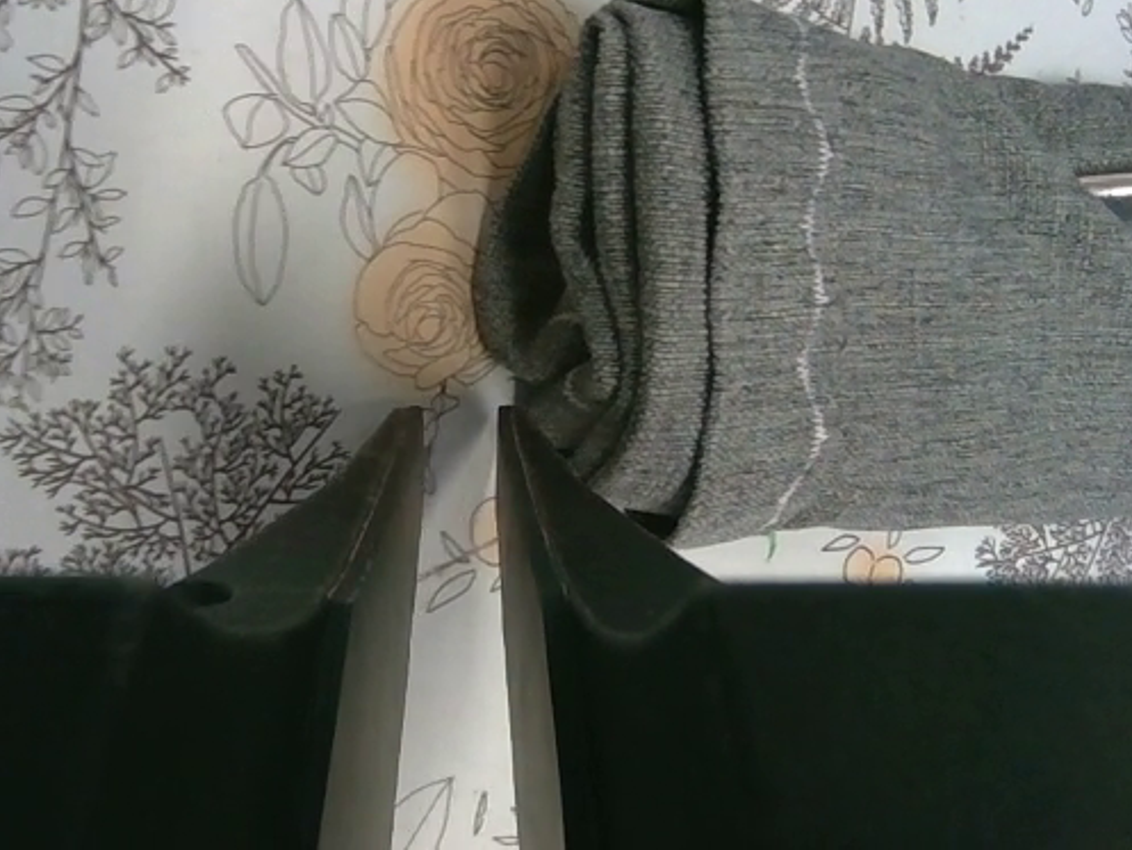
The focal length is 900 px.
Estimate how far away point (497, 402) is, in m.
0.159
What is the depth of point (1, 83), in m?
0.131
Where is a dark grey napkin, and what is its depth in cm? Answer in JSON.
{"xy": [800, 274], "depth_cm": 13.6}
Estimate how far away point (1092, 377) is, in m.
0.168
